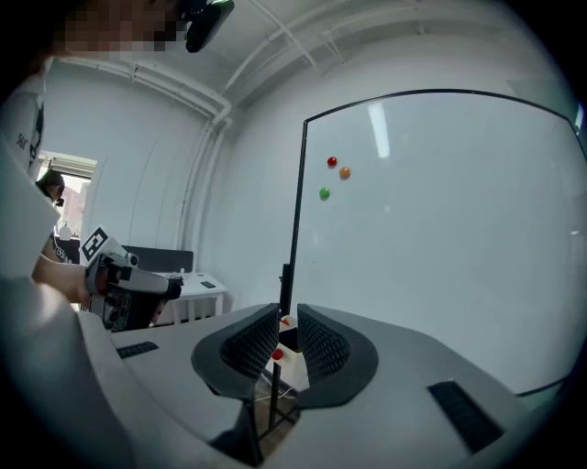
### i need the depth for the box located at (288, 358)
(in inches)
10.9

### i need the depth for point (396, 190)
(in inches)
10.5

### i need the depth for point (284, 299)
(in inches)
16.7

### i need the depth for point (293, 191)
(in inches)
37.0

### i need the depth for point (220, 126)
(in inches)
60.9

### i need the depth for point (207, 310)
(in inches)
56.4

